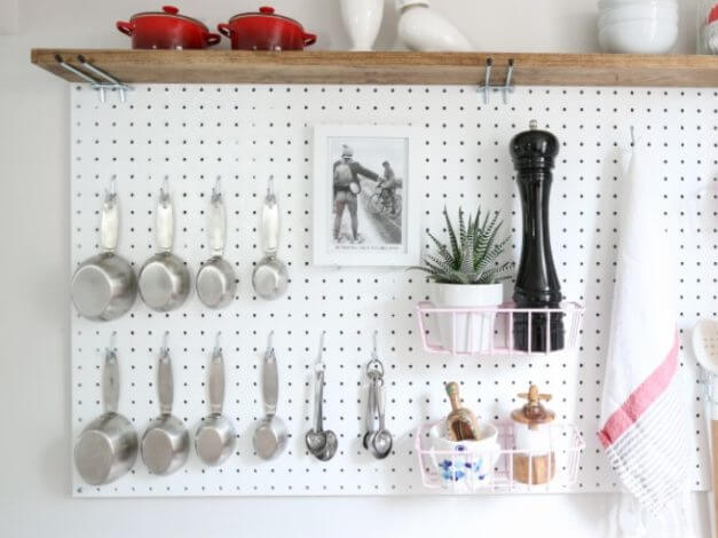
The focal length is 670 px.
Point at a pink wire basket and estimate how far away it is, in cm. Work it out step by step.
Position in the image: (500, 463)
Edge pixels: (419, 466), (580, 459)
Size in the image = √((580 − 419)² + (466 − 459)²) = 161 px
Actual size ≈ 23.5 cm
Depth = focal length × actual size ÷ size in the image = 670 × 23.5 ÷ 161 = 97.8 cm
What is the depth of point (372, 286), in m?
1.043
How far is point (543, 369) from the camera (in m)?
1.043
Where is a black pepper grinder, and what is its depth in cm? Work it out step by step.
Position in the image: (535, 243)
Edge pixels: (533, 121), (539, 350)
Size in the image = √((539 − 533)² + (350 − 121)²) = 229 px
Actual size ≈ 33.0 cm
Depth = focal length × actual size ÷ size in the image = 670 × 33.0 ÷ 229 = 96.6 cm
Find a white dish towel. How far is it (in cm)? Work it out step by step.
Position in the image: (646, 347)
Edge pixels: (642, 144), (649, 512)
Size in the image = √((649 − 642)² + (512 − 144)²) = 368 px
Actual size ≈ 54.0 cm
Depth = focal length × actual size ÷ size in the image = 670 × 54.0 ÷ 368 = 98.3 cm
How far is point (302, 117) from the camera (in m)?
1.039
